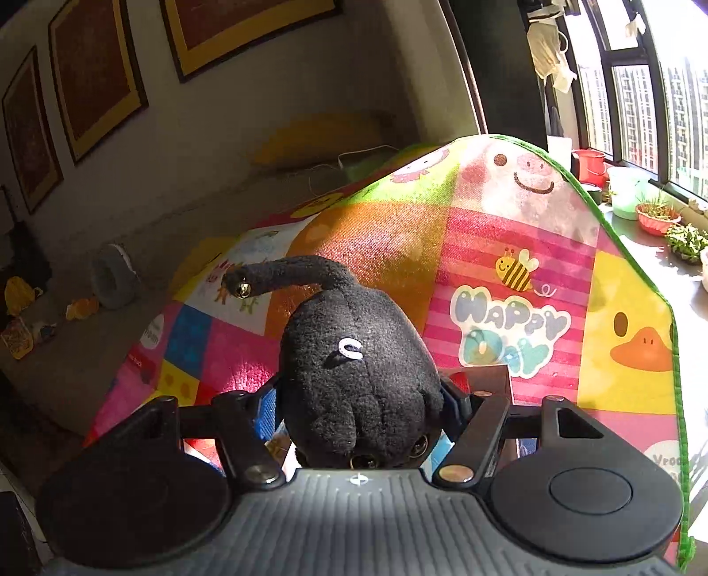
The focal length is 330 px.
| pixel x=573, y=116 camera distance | 242.7 cm |
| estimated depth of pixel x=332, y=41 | 86.1 cm |
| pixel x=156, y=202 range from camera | 121.8 cm |
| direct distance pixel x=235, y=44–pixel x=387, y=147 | 80.2 cm |
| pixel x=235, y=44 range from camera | 88.8 cm |
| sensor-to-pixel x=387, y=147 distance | 71.6 cm |
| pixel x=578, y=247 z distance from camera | 32.2 cm |
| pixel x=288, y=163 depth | 90.5 cm |
